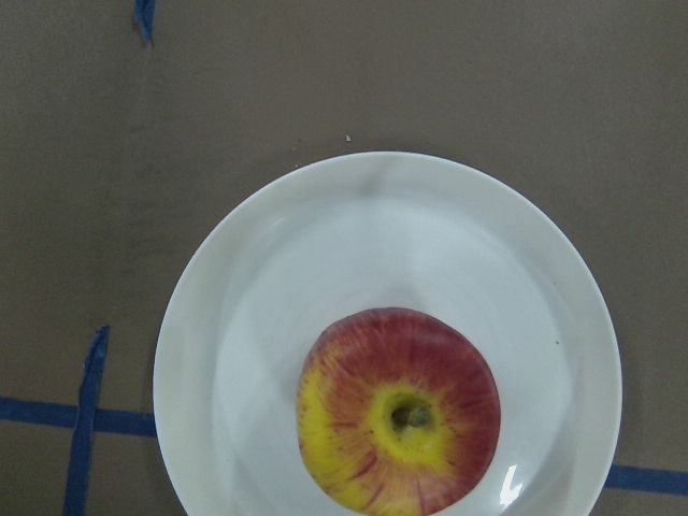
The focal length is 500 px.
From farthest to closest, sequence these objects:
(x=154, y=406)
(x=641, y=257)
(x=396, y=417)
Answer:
1. (x=641, y=257)
2. (x=154, y=406)
3. (x=396, y=417)

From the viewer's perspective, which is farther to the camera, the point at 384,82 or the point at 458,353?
the point at 384,82

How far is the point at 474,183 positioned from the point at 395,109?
0.168ft

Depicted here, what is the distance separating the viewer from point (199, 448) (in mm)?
201

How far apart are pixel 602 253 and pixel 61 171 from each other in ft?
0.788

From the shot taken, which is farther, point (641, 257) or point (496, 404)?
point (641, 257)

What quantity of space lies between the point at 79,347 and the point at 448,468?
0.534 ft

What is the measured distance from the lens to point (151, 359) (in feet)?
0.709

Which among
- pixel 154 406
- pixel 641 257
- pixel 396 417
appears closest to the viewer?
pixel 396 417

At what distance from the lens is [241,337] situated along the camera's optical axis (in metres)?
0.209

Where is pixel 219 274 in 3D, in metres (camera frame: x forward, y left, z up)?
(0.204, 0.051, -0.006)

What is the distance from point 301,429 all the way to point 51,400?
0.420 ft

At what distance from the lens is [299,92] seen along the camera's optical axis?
0.223m

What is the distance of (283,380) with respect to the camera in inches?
8.22

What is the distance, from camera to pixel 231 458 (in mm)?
203

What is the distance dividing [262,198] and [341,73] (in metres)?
0.070

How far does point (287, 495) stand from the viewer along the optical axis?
0.670 ft

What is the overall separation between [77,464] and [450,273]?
0.179 meters

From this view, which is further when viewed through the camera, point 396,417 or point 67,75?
point 67,75

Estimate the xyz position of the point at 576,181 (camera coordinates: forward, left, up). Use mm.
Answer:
(219, -102, 35)

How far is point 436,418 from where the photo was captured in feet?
0.502

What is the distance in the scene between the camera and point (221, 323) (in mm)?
208

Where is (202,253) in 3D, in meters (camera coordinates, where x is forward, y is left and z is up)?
(0.199, 0.056, 0.003)
